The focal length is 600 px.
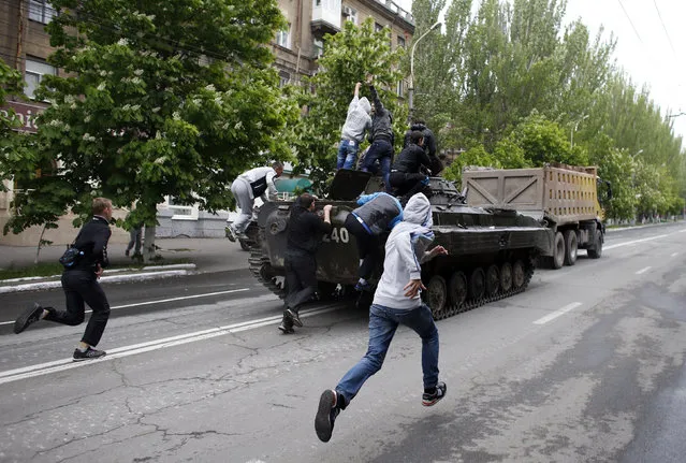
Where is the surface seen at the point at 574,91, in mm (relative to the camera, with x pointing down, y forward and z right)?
(-8983, 38719, 14926)

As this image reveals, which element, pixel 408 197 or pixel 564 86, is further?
pixel 564 86

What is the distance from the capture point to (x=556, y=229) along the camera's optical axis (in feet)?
55.1

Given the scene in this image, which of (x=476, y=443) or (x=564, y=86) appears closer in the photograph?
(x=476, y=443)

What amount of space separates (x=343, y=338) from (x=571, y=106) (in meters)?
34.8

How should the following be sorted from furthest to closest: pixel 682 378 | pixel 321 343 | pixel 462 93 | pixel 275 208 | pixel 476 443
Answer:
pixel 462 93 → pixel 275 208 → pixel 321 343 → pixel 682 378 → pixel 476 443

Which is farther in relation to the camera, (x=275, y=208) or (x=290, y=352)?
(x=275, y=208)

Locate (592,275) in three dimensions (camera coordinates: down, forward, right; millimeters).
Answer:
(1106, 15109, 6256)

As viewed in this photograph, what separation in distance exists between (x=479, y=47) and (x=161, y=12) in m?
24.0

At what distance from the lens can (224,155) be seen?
15375 millimetres

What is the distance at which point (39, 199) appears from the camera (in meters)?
13.8

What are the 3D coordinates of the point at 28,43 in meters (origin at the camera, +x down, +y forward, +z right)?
(-6.27, 20.06, -10.49)

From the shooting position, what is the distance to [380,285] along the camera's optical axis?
4633mm

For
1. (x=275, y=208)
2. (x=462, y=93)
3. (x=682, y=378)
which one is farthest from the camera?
(x=462, y=93)

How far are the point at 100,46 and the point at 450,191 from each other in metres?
8.57

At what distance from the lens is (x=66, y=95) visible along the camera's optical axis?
46.5ft

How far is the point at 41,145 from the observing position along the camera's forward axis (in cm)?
1334

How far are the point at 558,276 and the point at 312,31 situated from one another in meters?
23.4

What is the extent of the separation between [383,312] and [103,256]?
3.31 m

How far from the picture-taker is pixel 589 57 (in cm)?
4194

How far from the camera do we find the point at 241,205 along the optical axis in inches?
391

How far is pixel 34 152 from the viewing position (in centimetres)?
1271

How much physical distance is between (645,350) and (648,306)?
12.3ft
